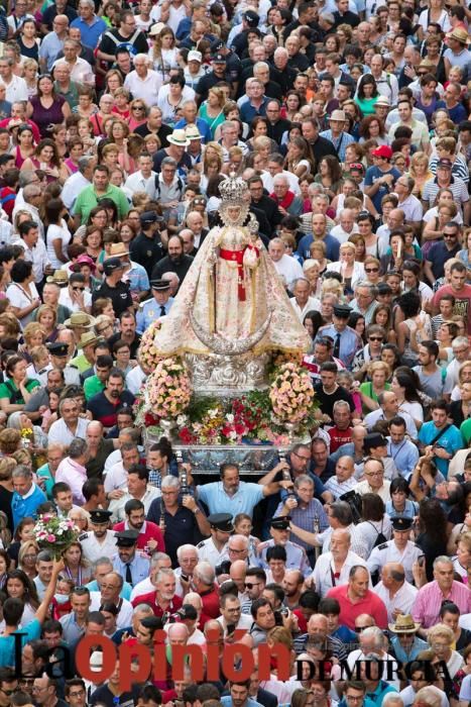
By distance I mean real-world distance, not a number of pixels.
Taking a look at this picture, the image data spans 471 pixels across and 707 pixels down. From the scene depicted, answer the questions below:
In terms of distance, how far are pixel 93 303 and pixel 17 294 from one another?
0.88m

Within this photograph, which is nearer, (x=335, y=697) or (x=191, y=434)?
(x=335, y=697)

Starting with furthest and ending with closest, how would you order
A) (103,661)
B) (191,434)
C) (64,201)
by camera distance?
(64,201), (191,434), (103,661)

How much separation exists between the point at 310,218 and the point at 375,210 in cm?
119

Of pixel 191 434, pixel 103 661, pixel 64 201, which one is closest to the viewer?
pixel 103 661

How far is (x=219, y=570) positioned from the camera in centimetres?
2575

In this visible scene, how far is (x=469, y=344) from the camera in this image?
30094mm

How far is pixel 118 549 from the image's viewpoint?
2594cm

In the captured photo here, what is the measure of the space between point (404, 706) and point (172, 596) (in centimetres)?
278

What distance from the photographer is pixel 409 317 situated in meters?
30.9

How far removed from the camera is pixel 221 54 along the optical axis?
37469mm

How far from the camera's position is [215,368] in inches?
1122

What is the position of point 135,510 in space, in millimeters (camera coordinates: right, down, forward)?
(-951, 1493, 26266)

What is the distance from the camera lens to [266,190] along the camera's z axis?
33.7m

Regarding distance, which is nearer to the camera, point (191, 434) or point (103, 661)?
point (103, 661)

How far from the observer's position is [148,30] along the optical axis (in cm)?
3831

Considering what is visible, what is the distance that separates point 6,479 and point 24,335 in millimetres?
3443

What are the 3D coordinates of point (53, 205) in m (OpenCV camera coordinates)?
(-2.14, -1.75, 32.59)

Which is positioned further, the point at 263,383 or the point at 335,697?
the point at 263,383

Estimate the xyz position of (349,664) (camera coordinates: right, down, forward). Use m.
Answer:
(0.99, 2.68, 23.88)

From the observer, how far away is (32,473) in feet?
88.8

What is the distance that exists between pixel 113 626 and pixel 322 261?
343 inches

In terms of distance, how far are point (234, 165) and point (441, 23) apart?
18.7 feet
